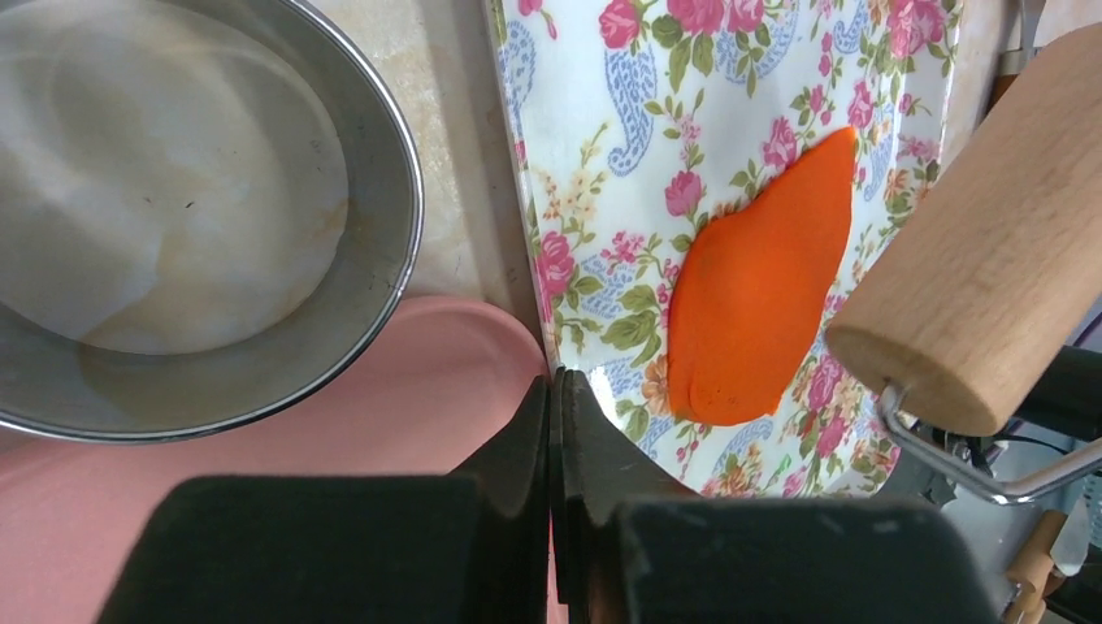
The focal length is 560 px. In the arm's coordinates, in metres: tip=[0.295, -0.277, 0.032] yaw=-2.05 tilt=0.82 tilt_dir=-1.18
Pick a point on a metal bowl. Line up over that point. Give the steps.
Metal bowl: at (82, 393)
Spot straight below the gripper: (537, 372)
Error right in the picture ≈ -0.097 m
Error up in the picture ≈ 0.020 m, after correcting for the viewing angle (in raw pixels, the point is below the landing spot)
Picture right, in the arm's axes = (cos(yaw), sin(yaw)) = (cos(-2.05), sin(-2.05)) = (-0.461, -0.887)
Picture up, in the arm's axes = (-sin(yaw), cos(yaw)) = (0.887, -0.461)
Move = error right × picture right + error up × picture up = -0.097 × (-0.461, -0.887) + 0.020 × (0.887, -0.461) = (0.062, 0.077) m
New position = tip + move = (0.295, -0.277) + (0.062, 0.077) = (0.357, -0.200) m
Length of the move = √(0.062² + 0.077²) = 0.099 m
Lined up before the move (within 0.02 m)? 0.099 ≥ 0.02, so no
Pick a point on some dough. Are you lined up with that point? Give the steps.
Dough: at (173, 178)
Spot straight below the gripper: (537, 372)
Error right in the picture ≈ -0.078 m
Error up in the picture ≈ 0.055 m
Picture right, in the arm's axes = (cos(yaw), sin(yaw)) = (cos(-2.05), sin(-2.05)) = (-0.461, -0.887)
Picture up, in the arm's axes = (-sin(yaw), cos(yaw)) = (0.887, -0.461)
Move = error right × picture right + error up × picture up = -0.078 × (-0.461, -0.887) + 0.055 × (0.887, -0.461) = (0.085, 0.044) m
New position = tip + move = (0.295, -0.277) + (0.085, 0.044) = (0.380, -0.233) m
Length of the move = √(0.085² + 0.044²) = 0.096 m
Lined up (within 0.02 m)? 0.096 ≥ 0.02, so no
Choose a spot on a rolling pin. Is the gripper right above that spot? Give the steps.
Rolling pin: at (970, 302)
Spot straight below the gripper: (537, 372)
Error right in the picture ≈ 0.055 m
Error up in the picture ≈ 0.030 m
Picture right, in the arm's axes = (cos(yaw), sin(yaw)) = (cos(-2.05), sin(-2.05)) = (-0.461, -0.887)
Picture up, in the arm's axes = (-sin(yaw), cos(yaw)) = (0.887, -0.461)
Move = error right × picture right + error up × picture up = 0.055 × (-0.461, -0.887) + 0.030 × (0.887, -0.461) = (0.001, -0.063) m
New position = tip + move = (0.295, -0.277) + (0.001, -0.063) = (0.296, -0.340) m
Length of the move = √(0.001² + (-0.063)²) = 0.063 m
Lined up (within 0.02 m)? 0.063 ≥ 0.02, so no
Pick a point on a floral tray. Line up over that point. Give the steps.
Floral tray: at (675, 96)
Spot straight below the gripper: (537, 372)
Error right in the picture ≈ 0.047 m
Error up in the picture ≈ 0.075 m
Picture right, in the arm's axes = (cos(yaw), sin(yaw)) = (cos(-2.05), sin(-2.05)) = (-0.461, -0.887)
Picture up, in the arm's axes = (-sin(yaw), cos(yaw)) = (0.887, -0.461)
Move = error right × picture right + error up × picture up = 0.047 × (-0.461, -0.887) + 0.075 × (0.887, -0.461) = (0.045, -0.076) m
New position = tip + move = (0.295, -0.277) + (0.045, -0.076) = (0.340, -0.353) m
Length of the move = √(0.045² + (-0.076)²) = 0.088 m
Lined up before the move (within 0.02 m)? 0.088 ≥ 0.02, so no
